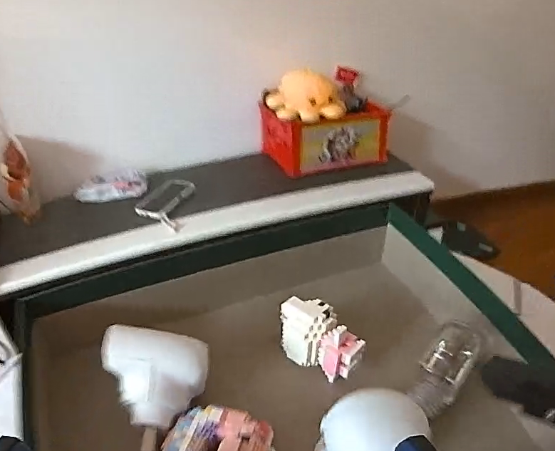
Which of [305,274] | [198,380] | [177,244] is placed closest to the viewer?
[198,380]

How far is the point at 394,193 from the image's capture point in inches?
44.67

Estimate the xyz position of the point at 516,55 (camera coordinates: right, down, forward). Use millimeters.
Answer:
(1030, -765, 1583)

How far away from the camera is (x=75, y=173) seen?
1.129m

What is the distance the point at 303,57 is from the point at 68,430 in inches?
48.39

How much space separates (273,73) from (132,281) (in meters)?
1.088

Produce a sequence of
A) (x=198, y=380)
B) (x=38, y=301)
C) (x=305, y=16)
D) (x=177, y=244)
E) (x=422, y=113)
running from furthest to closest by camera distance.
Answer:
1. (x=422, y=113)
2. (x=305, y=16)
3. (x=177, y=244)
4. (x=38, y=301)
5. (x=198, y=380)

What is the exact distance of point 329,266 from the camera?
1.103 ft

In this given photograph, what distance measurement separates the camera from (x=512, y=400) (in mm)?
139

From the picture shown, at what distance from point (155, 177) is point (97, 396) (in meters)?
1.005

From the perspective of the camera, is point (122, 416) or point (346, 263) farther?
point (346, 263)

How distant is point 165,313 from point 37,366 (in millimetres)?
97

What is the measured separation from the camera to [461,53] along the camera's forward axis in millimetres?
1471

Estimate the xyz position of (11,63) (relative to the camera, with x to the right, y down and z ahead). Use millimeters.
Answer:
(-634, -446, 910)

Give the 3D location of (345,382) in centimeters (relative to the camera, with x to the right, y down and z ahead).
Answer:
(4.4, 9.5, 25.7)

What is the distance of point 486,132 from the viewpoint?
5.645ft

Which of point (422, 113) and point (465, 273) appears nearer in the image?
point (465, 273)

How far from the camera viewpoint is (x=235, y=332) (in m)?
0.291

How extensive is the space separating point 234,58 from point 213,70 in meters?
0.068

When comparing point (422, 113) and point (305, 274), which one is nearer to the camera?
point (305, 274)

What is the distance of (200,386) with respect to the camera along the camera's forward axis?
0.219m

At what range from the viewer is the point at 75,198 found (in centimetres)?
111.2

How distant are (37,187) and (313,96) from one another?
780 millimetres
